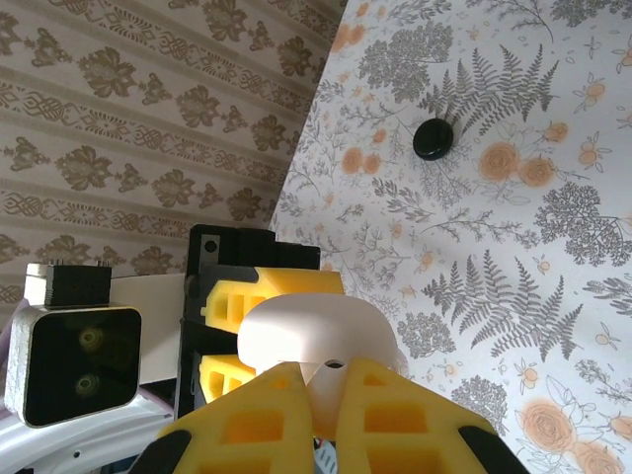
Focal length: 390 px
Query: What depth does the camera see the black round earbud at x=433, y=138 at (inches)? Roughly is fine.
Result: Around 17 in
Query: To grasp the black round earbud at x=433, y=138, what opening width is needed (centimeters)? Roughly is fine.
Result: Around 5 cm
